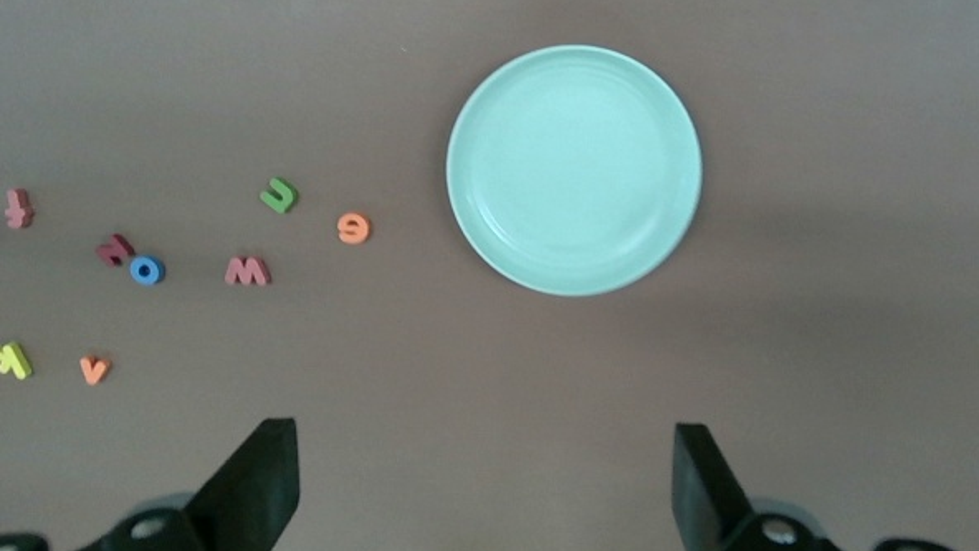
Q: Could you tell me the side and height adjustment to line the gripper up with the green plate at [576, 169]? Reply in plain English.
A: For a straight-on approach to the green plate at [576, 169], shift the end effector 1.9 in to the right and 1.8 in up.
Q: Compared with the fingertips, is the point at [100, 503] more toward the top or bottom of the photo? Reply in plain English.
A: The point at [100, 503] is closer to the bottom edge than the fingertips.
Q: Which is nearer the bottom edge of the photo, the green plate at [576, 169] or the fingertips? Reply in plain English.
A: The fingertips are closer to the bottom edge than the green plate at [576, 169].
